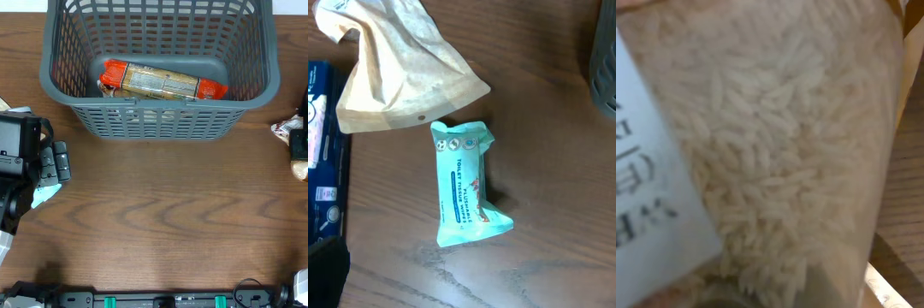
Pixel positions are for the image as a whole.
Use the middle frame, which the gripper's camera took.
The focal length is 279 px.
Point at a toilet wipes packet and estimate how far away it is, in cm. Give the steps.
Location: (464, 184)
Edges: (468, 122), (475, 240)
Span in pixels = √((475 - 468)² + (240 - 122)²) = 118 px
Real span ≈ 11.8 cm
Depth = focal length × real span / span in pixels = 279 × 11.8 / 118 = 27.9 cm
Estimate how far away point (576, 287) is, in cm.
28.8
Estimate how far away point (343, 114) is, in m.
0.268
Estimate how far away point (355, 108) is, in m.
0.279
